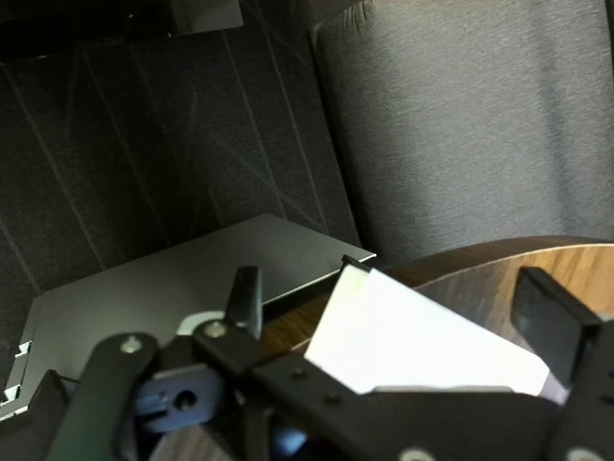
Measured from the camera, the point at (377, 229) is 1.14m away.
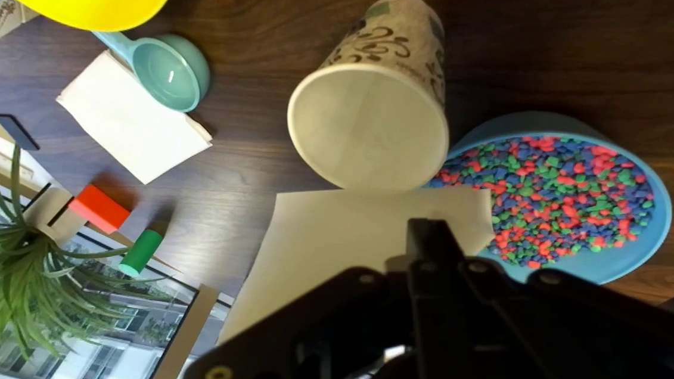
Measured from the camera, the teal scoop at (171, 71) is 0.36m away.
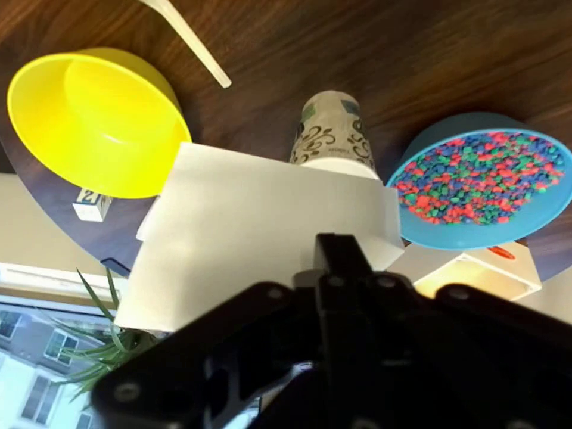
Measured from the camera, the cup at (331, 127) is 0.38m away.
